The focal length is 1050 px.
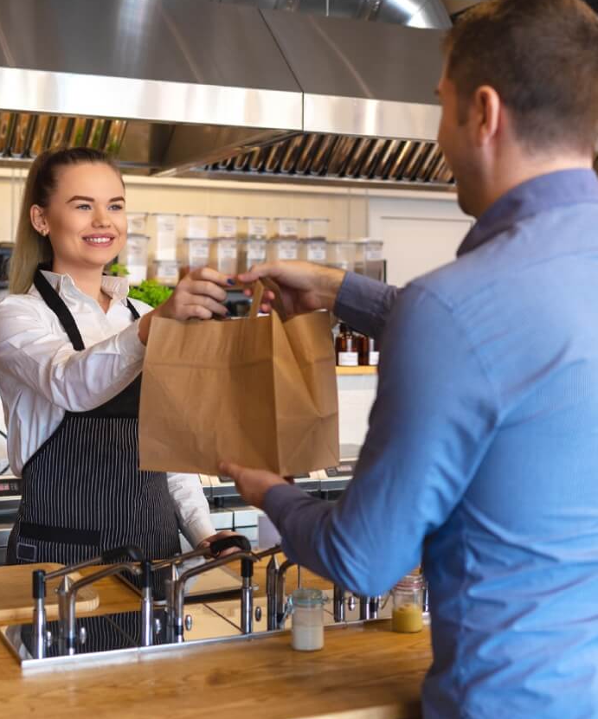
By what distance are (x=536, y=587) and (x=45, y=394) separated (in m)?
1.09

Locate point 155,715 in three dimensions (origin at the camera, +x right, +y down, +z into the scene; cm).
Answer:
(-18, 45, 133)

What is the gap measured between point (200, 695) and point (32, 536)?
0.82 metres

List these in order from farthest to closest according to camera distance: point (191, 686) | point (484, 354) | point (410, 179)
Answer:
point (410, 179), point (191, 686), point (484, 354)

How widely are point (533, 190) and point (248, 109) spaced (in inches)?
67.7

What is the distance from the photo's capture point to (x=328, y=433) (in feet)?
5.04

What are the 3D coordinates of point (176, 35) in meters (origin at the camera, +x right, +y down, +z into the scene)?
(-0.33, -0.86, 2.81)

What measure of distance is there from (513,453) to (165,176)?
116 inches

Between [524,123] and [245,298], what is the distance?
164 inches

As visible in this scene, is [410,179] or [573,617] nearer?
[573,617]

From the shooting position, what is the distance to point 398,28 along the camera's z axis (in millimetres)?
3238

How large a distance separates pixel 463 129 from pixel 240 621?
3.05 feet

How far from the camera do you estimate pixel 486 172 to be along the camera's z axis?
1136 mm

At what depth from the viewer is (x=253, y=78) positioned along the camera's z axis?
9.08 ft

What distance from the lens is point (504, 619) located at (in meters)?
1.10

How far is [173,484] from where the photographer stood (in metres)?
2.27

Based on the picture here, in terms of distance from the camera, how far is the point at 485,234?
116cm

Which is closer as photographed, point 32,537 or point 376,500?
point 376,500

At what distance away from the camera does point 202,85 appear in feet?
8.78

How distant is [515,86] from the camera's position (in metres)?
1.09

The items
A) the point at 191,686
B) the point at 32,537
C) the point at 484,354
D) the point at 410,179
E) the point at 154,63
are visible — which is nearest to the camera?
the point at 484,354

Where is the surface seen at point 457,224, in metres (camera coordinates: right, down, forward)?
(1.01, -0.86, 6.75)

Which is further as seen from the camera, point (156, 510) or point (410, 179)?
point (410, 179)
